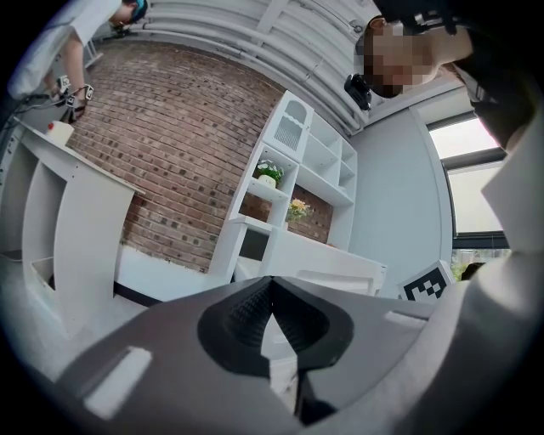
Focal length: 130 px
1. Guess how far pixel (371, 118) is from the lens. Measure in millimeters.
1358
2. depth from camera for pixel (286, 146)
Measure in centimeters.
77.2
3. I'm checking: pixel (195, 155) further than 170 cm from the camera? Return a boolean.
False
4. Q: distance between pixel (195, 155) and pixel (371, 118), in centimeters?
235.3
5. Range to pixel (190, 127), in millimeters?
782
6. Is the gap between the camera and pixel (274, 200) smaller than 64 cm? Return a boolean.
False
